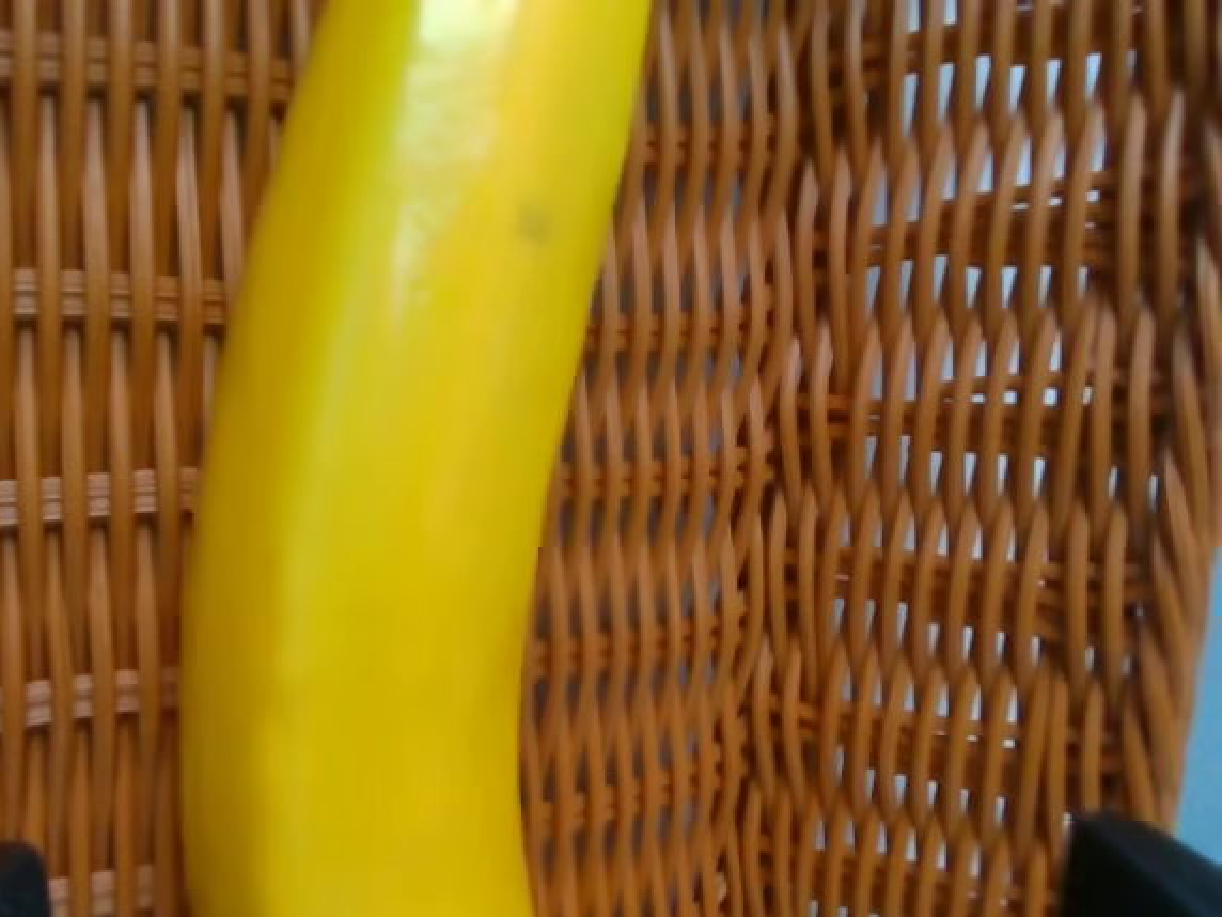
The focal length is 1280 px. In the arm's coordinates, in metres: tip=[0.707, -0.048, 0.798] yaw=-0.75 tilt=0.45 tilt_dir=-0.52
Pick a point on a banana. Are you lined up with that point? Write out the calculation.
Banana: at (377, 556)
Spot straight below the gripper: (479, 742)
Gap right in the picture ≈ -0.011 m
Gap up in the picture ≈ 0.023 m
Picture right, in the arm's axes = (cos(yaw), sin(yaw)) = (cos(-0.75), sin(-0.75)) = (0.732, -0.682)
Picture up, in the arm's axes = (-sin(yaw), cos(yaw)) = (0.682, 0.732)
Move = gap right × picture right + gap up × picture up = -0.011 × (0.732, -0.682) + 0.023 × (0.682, 0.732) = (0.008, 0.024) m
New position = tip + move = (0.707, -0.048) + (0.008, 0.024) = (0.715, -0.024) m
Distance to move = √(0.008² + 0.024²) = 0.025 m
Lined up (within 0.02 m)? 0.025 ≥ 0.02, so no
